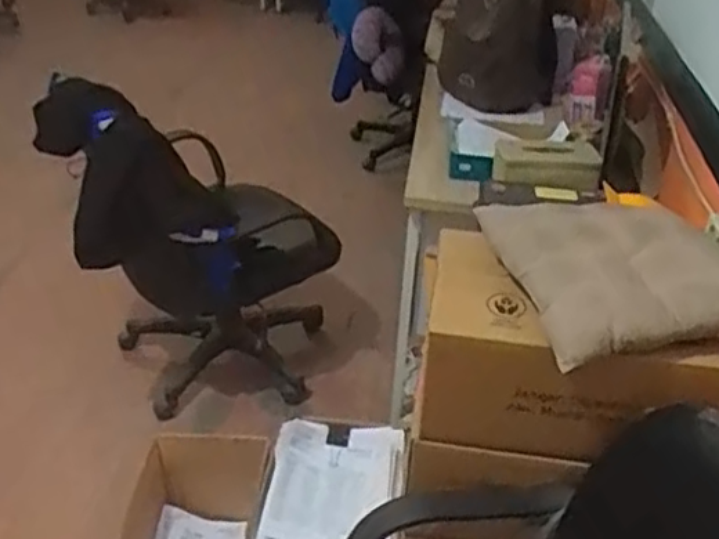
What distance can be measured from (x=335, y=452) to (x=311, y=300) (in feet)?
2.84

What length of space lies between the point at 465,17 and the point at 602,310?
120.7 centimetres

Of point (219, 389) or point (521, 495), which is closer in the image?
point (521, 495)

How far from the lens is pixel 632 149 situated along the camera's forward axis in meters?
1.77

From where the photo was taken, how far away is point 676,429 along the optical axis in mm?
1153

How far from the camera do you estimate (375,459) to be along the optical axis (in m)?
1.72

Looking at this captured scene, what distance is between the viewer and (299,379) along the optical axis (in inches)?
88.70

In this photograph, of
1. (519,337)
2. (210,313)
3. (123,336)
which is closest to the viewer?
(519,337)

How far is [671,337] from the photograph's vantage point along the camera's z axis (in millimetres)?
1146

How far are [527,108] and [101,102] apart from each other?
119.2 cm

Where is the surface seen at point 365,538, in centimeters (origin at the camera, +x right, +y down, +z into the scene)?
(1.0, 41.5, 127.5)

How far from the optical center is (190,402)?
2311mm

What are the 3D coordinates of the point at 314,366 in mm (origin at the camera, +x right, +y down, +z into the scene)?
(-129, 281, 2391)

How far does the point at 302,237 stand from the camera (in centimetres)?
205.2

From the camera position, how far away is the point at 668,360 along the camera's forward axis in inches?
45.51

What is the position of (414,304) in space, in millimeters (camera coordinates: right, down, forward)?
(136, 88, 2059)

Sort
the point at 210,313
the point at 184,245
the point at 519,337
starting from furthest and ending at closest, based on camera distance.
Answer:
the point at 210,313, the point at 184,245, the point at 519,337

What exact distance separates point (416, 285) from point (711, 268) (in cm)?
93.1

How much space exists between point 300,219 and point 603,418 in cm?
100.7

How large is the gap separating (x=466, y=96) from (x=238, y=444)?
1172mm

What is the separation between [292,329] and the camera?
8.374 ft

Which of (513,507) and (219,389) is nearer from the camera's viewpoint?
(513,507)

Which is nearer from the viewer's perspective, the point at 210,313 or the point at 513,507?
the point at 513,507
